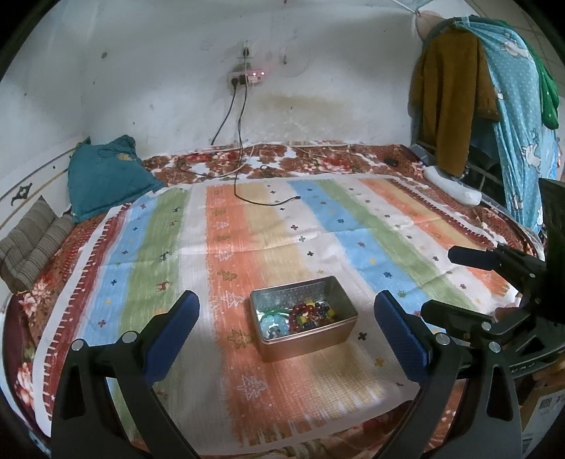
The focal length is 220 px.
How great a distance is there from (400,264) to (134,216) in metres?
0.787

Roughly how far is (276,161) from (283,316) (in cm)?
81.7

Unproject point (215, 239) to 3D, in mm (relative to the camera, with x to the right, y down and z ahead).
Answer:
(-173, 17, 515)

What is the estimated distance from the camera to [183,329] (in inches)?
3.48

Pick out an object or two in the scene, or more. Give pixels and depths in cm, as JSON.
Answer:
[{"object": "metal tin", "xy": [303, 319], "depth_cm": 34.3}, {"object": "striped cloth", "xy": [247, 226], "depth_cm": 57.7}]

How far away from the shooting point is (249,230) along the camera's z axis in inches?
22.17

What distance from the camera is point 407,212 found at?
70.8cm

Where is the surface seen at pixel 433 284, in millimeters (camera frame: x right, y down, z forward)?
(341, 119, 409)

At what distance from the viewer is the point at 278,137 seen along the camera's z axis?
1.115 metres

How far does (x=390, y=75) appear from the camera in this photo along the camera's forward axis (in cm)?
100.0

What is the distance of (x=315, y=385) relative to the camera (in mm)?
242

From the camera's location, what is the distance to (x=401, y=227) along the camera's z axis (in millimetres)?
618

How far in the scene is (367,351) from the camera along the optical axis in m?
0.286

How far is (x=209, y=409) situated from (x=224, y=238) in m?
0.393

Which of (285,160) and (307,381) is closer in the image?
(307,381)

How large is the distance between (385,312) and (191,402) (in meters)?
0.268

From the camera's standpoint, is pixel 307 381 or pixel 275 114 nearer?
pixel 307 381

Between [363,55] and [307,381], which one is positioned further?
[363,55]
